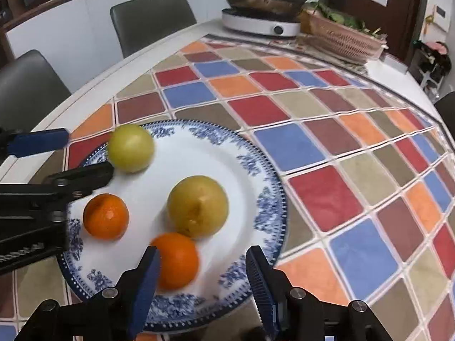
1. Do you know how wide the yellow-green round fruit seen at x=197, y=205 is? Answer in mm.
approximately 44 millimeters
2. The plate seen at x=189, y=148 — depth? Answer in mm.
approximately 233 millimeters
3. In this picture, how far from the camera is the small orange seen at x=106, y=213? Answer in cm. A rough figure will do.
approximately 16 centimeters
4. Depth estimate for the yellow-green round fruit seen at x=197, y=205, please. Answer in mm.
approximately 146 millimeters
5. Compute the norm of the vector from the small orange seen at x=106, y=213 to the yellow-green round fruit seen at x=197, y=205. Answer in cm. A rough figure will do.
approximately 7 centimeters
